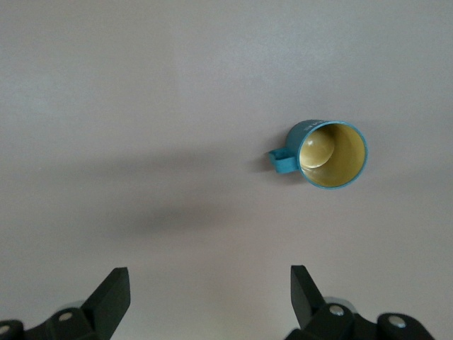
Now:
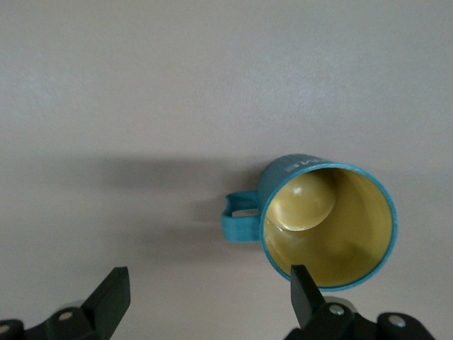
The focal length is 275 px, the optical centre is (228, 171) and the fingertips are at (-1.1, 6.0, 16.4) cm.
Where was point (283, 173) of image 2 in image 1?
[303, 132]
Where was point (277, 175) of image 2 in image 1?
[300, 134]
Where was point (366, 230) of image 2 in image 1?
[353, 157]
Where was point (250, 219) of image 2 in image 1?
[291, 159]
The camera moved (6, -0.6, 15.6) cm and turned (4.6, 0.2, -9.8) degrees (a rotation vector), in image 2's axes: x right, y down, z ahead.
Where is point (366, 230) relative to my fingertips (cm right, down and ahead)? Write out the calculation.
Match in image 1: (353, 157)
Lens distortion: small
With the camera's turn undone = (353, 157) rotated by (-4.6, -0.2, 9.8) degrees = (351, 200)
Shift in y = 200 - 230 = -30 px
Pixels from centre = 200 - 171 = 29 px
Depth = (focal length * move down - pixels from centre * move ahead) / shift = (275 * (-0.6) - 29 * 15.6) / (-30) = (-165 - 452.4) / (-30) = -617.4 / (-30) = 20.6 cm
Right of the camera ≈ 10.5 cm
Down from the camera ≈ 4.5 cm
Offset = (right, down, depth) - fingertips = (10.5, 4.5, 20.6) - (-1.1, 6.0, 16.4) = (11.6, -1.5, 4.2) cm
Between the fingers? no
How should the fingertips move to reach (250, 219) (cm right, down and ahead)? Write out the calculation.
Match in image 1: (291, 159)
Lens distortion: small
With the camera's turn undone = (291, 159) rotated by (-4.6, -0.2, 9.8) degrees = (289, 192)
Shift in x = 289 - 250 = 39 px
Pixels from centre = 289 - 228 = 61 px
Depth = (focal length * move right - pixels from centre * move ahead) / shift = (275 * 6 - 61 * 15.6) / 39 = (1650 - 951.6) / 39 = 698.4 / 39 = 17.9 cm
Right of the camera = (x - centre x) * depth / focal length = (250 - 228) * 17.9 / 275 = 1.4 cm
Down from the camera = (y - centre y) * depth / focal length = (219 - 171) * 17.9 / 275 = 3.1 cm
Offset = (right, down, depth) - fingertips = (1.4, 3.1, 17.9) - (-1.1, 6.0, 16.4) = (2.5, -2.9, 1.5) cm
Between the fingers? no
